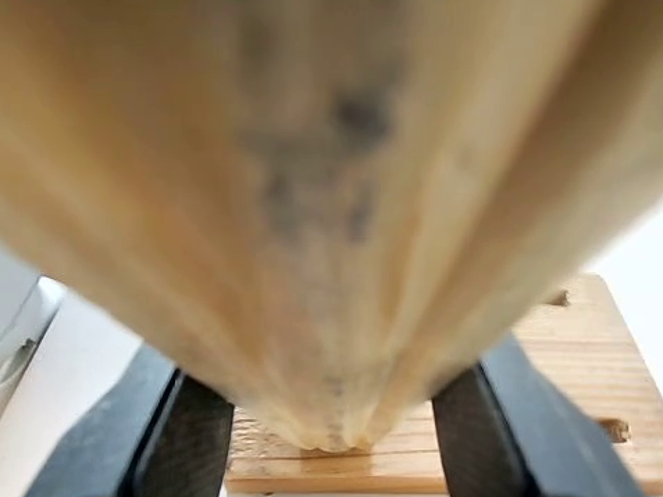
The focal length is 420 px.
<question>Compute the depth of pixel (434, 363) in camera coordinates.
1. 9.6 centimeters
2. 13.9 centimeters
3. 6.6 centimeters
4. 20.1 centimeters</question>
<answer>3</answer>
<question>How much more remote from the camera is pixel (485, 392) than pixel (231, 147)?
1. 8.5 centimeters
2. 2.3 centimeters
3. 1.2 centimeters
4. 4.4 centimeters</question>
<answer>2</answer>
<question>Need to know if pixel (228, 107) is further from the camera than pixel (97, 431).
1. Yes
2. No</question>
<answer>2</answer>
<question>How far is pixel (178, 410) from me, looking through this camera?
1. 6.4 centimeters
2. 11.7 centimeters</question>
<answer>1</answer>
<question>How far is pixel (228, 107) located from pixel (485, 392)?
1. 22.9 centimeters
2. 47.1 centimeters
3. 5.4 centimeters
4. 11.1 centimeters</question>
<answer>3</answer>
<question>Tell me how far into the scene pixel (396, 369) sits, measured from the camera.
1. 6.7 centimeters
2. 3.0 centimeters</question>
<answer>1</answer>
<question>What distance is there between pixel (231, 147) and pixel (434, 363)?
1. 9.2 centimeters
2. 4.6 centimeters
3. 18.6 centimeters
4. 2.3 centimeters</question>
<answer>2</answer>
